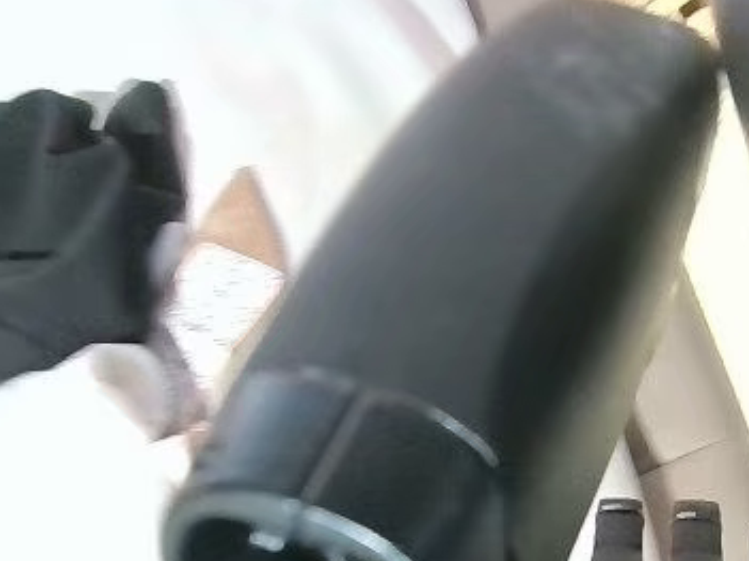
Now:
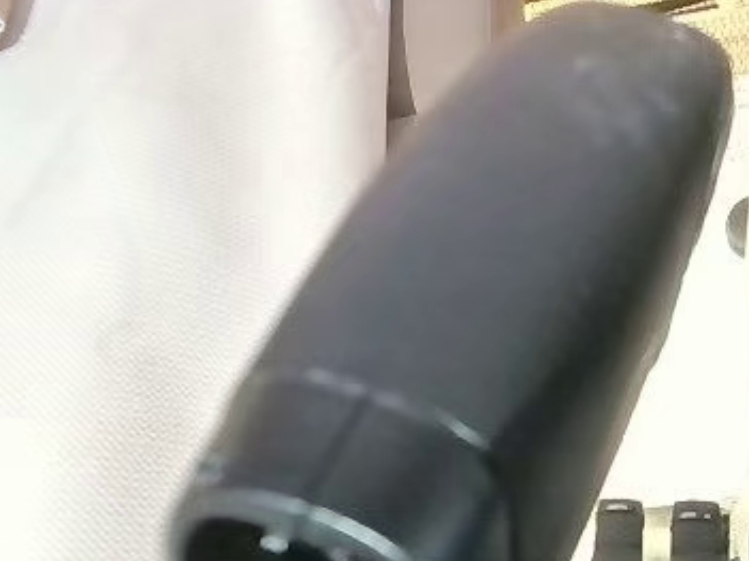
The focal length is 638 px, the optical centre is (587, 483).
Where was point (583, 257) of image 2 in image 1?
moved
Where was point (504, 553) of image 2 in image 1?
on the gripper
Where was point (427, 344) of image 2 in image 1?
moved
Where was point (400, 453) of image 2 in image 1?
moved
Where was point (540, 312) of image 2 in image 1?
moved
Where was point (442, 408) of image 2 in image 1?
moved
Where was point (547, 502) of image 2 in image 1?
on the gripper
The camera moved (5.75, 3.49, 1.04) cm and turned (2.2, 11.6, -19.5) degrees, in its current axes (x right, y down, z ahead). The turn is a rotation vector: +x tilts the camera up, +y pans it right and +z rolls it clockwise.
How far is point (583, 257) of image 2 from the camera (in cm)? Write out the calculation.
Match in image 1: it moved, so can't triangulate
Depth ~ 5.9 cm
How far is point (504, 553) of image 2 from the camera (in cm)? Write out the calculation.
Match in image 1: it moves with the camera, so can't triangulate
Depth ~ 5.4 cm
